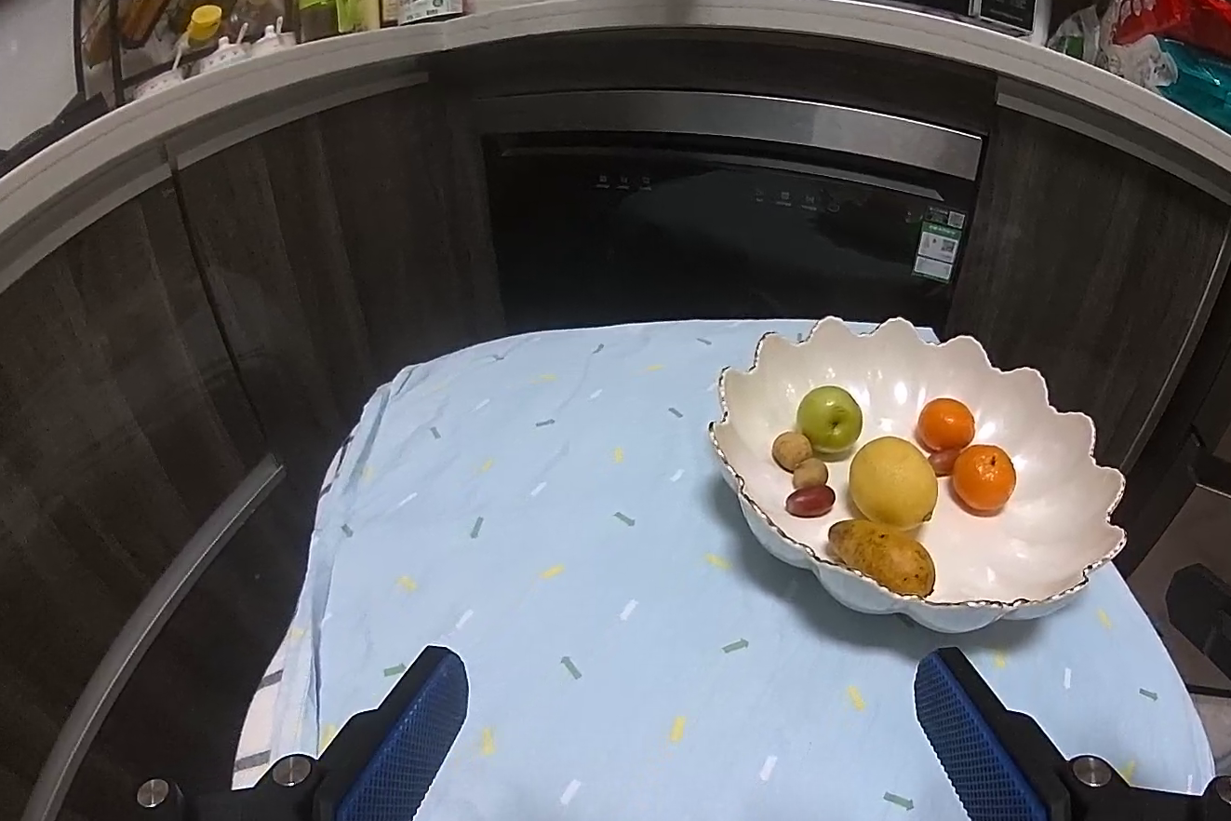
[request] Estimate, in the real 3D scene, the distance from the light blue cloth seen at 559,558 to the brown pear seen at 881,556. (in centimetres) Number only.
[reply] 18.9
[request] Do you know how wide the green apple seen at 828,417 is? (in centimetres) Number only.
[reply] 4.7
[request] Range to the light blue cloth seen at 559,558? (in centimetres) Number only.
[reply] 34.4
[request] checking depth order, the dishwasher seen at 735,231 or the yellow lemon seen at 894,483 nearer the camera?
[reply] yellow lemon
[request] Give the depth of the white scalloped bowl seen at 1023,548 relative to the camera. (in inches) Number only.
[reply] 13.4
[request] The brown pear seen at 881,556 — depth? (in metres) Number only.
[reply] 0.284
